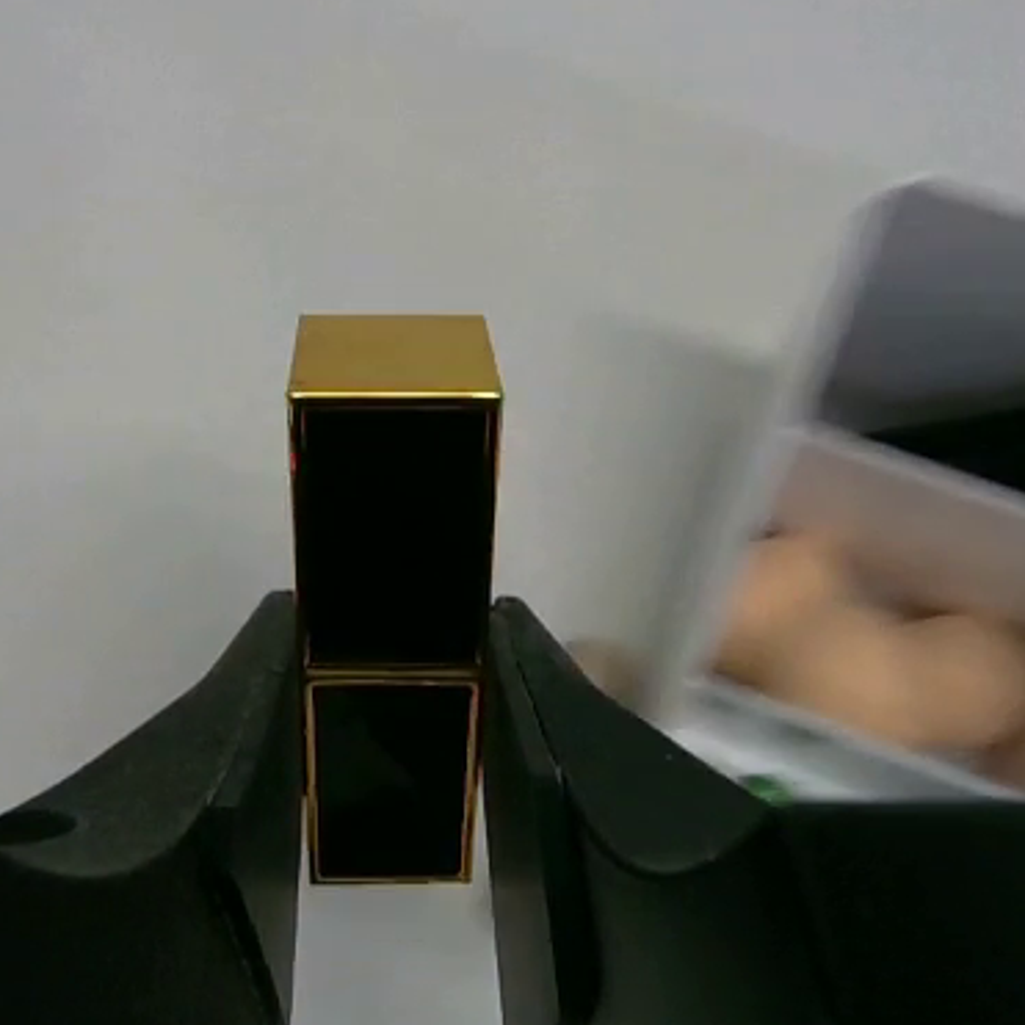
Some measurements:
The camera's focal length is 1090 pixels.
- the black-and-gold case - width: 2.2 centimetres
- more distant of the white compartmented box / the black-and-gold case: The white compartmented box
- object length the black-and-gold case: 7.4 centimetres
